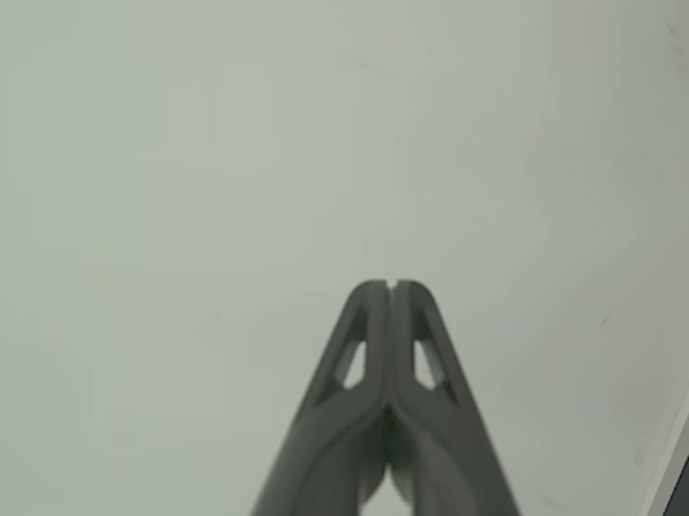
The point at (x=151, y=341) or the point at (x=328, y=164), which one's closer? Reply in plain English.
Between the point at (x=151, y=341) and the point at (x=328, y=164), the nearer to the camera turns out to be the point at (x=328, y=164).
What's the 3D distance the point at (x=380, y=75) to the point at (x=465, y=127)? Reply in plain English.
The point at (x=380, y=75) and the point at (x=465, y=127) sit about 0.089 metres from each other.
How far off is the point at (x=688, y=196) from whoever took this picture? Reply in plain English.
From where the picture was taken, the point at (x=688, y=196) is about 0.622 metres away.
